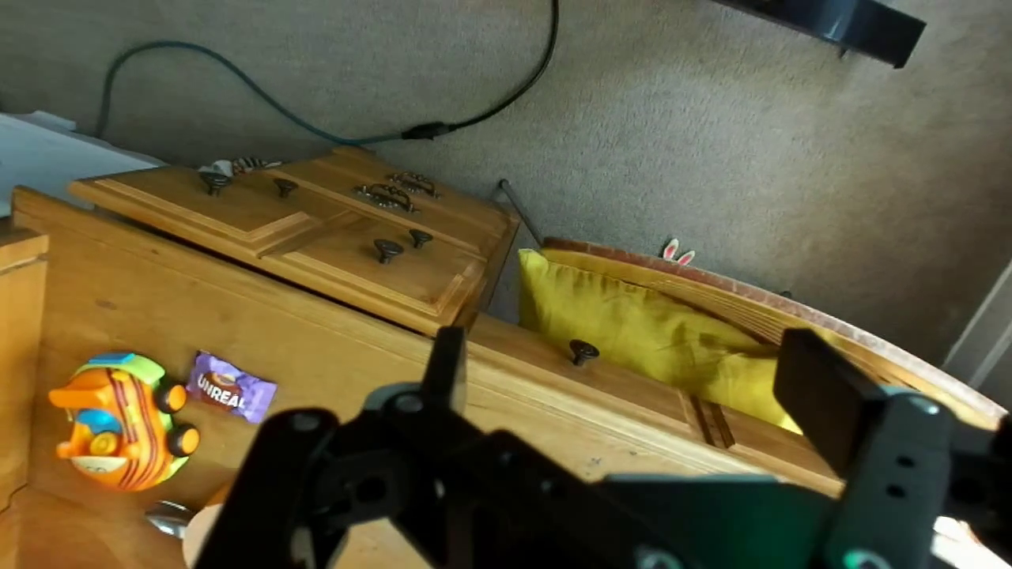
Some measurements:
[INFO] width across the sweet near [231, 387]: 0.035 m
[INFO] longest side of the sweet near [231, 387]: 0.072 m
